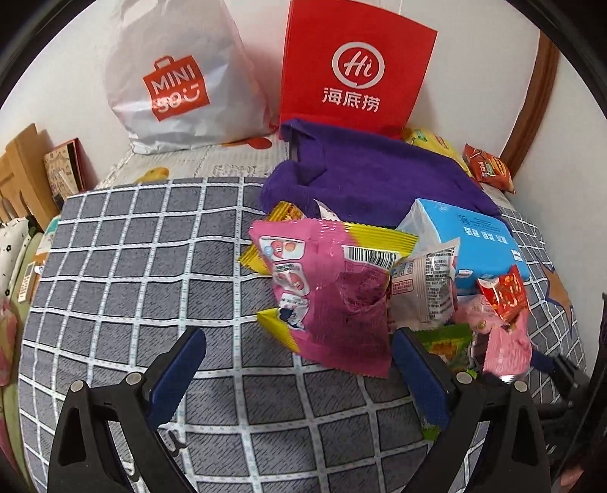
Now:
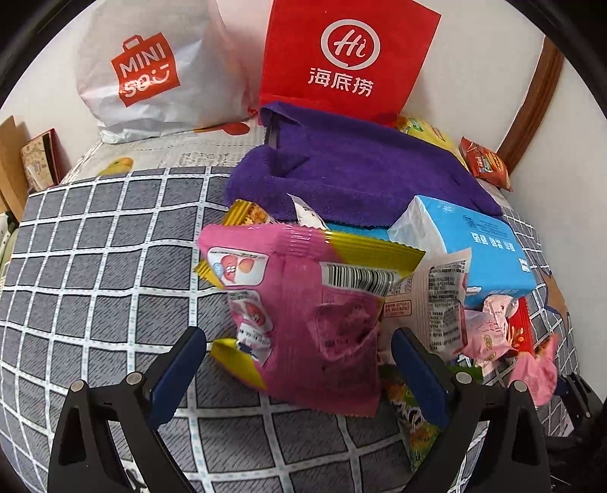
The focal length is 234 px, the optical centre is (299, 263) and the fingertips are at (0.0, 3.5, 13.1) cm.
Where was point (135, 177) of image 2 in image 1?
[176, 184]
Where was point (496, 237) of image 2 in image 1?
[488, 231]
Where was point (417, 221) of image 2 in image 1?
[418, 219]
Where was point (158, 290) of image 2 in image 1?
[206, 276]
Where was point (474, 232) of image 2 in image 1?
[466, 227]
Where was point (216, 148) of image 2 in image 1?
[245, 161]
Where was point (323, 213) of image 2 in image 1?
[342, 214]
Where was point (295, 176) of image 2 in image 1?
[316, 185]
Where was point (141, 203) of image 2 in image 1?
[184, 206]
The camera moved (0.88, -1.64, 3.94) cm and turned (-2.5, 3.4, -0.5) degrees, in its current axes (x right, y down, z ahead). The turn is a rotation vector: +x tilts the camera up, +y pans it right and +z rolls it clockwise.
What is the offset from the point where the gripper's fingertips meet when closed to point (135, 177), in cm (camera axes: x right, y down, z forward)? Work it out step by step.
Match in image 1: (176, 184)
Lens distortion: too large to triangulate
Estimated depth ≈ 17.7 cm
Right of the camera ≈ -16.1 cm
Down from the camera ≈ -8.5 cm
Offset = (right, down, depth) − fingertips = (-16.1, -8.5, 17.7) − (0.0, 3.5, 13.1) = (-16.1, -12.0, 4.6) cm
If I closed now, would that point be between the fingertips? no
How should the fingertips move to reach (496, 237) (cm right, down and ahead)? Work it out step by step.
Match in image 1: (488, 231)
Lens distortion: large, but it mostly cancels out here
Corrected for the turn = (488, 231) rotated by (2.5, -3.4, 0.5) degrees = (468, 224)
Disparity in x = 468 − 496 = -28 px
Pixels from centre = 468 − 299 = 169 px
Depth = (focal length × move right − pixels from centre × move ahead) / disparity = (234 × 0.88 − 169 × 3.94) / (-28) = (205.92 − 665.86) / (-28) = -459.94 / (-28) = 16.4 cm
Right of the camera ≈ 18.9 cm
Down from the camera ≈ -2.5 cm
Offset = (right, down, depth) − fingertips = (18.9, -2.5, 16.4) − (0.0, 3.5, 13.1) = (18.9, -6.0, 3.3) cm
If I closed now, would that point be between the fingertips? no
